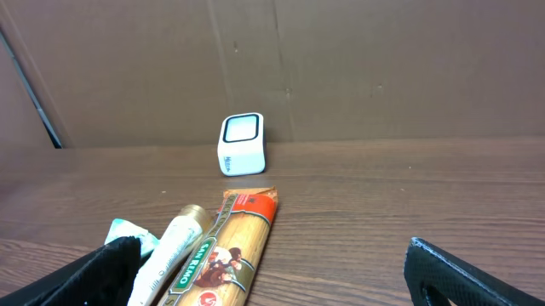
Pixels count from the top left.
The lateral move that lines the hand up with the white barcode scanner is 5.8 cm to the left.
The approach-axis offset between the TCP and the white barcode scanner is 41.8 cm.
